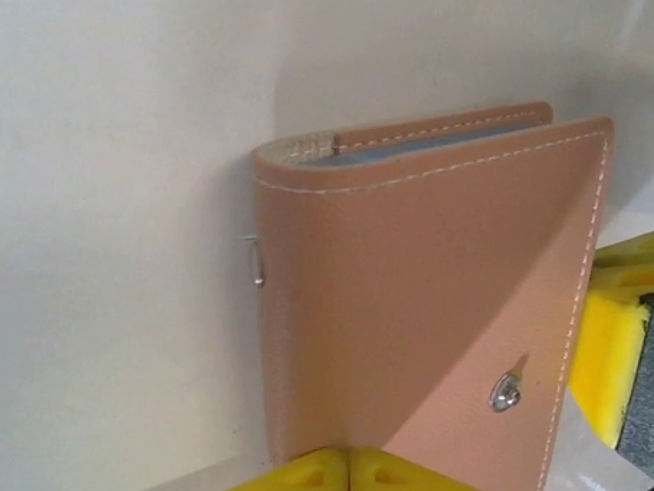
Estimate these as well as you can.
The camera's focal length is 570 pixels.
Given pixel (95, 55) and the small metal snap stud seen at (506, 389), return the one farther from the camera.
the small metal snap stud seen at (506, 389)
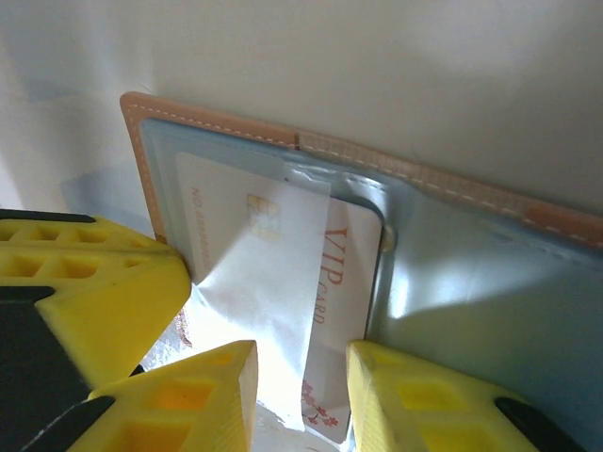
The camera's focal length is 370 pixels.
Given pixel (204, 306) and the protruding white plastic credit card seen at (344, 273), return the one farther from the camera.
pixel (204, 306)
